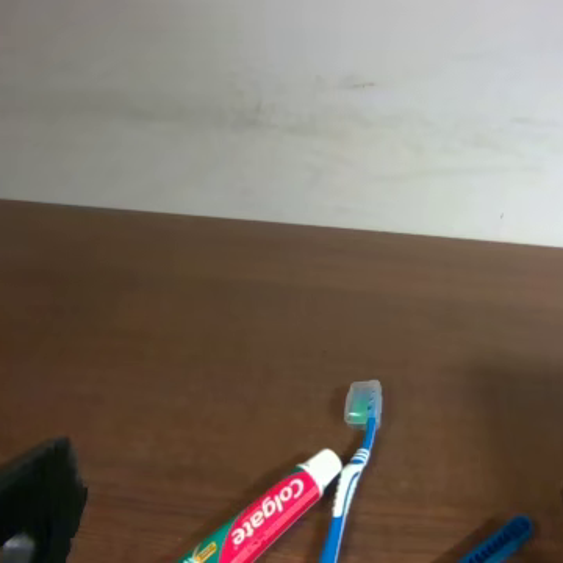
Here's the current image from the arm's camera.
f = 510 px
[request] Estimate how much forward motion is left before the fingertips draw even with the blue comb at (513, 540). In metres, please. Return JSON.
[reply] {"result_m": 0.108}
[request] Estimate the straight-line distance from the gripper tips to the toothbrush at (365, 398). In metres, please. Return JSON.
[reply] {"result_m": 0.258}
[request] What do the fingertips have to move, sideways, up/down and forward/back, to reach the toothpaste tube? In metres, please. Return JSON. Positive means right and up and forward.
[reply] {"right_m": -0.042, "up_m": -0.149, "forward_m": 0.096}
